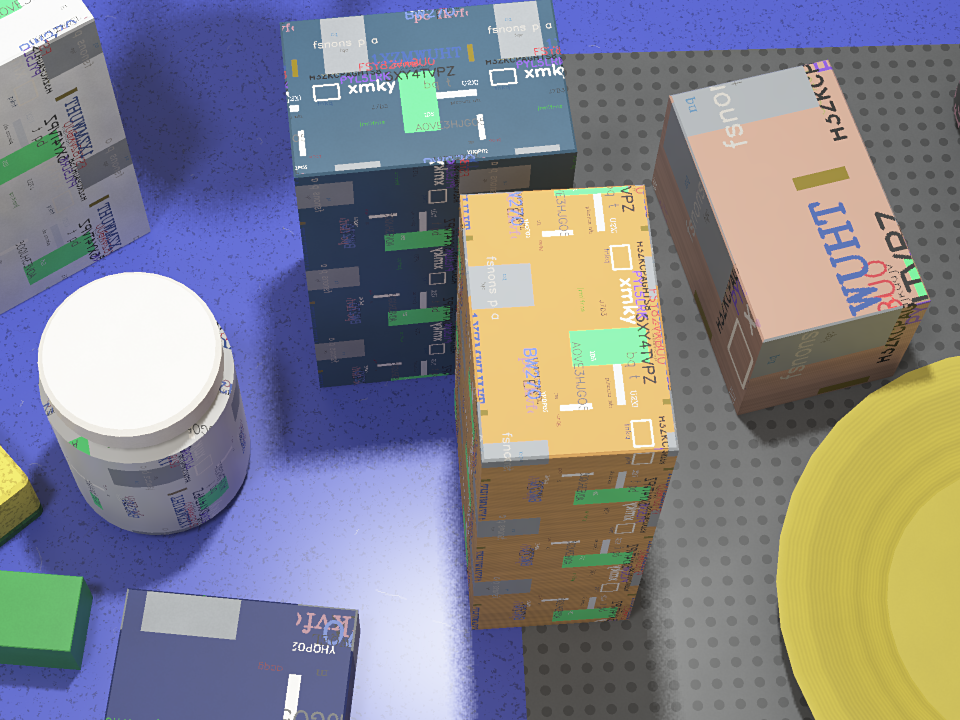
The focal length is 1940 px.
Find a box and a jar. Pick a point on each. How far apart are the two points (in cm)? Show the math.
Box: pixel (559, 403), depth: about 61.9 cm
Jar: pixel (145, 402), depth: about 69.7 cm
Offset across the image: about 14.5 cm
Depth offset = 69.7 - 61.9 = 7.8 cm
Straight-line distance = sqrt(offset across the image^2 + depth offset^2) = sqrt(14.5^2 + 7.8^2) = 16.5 cm
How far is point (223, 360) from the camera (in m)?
0.716
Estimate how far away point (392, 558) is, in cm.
78.1
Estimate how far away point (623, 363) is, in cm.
62.6
